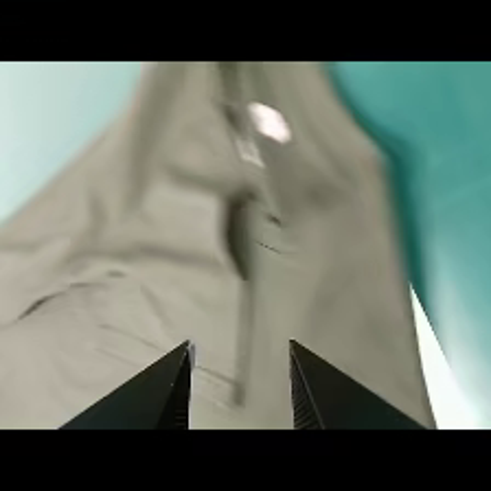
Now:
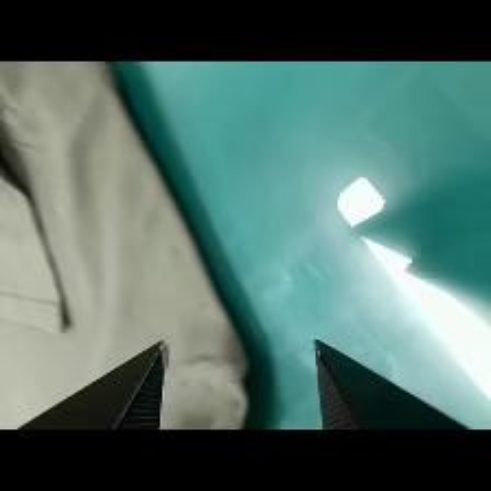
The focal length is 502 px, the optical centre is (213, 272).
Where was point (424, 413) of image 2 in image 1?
on the gripper
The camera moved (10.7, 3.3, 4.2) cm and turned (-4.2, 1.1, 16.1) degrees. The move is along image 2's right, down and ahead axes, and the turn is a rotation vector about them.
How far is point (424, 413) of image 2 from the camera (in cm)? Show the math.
Same point in image 1: it moves with the camera, so can't triangulate
Depth ≈ 13.2 cm
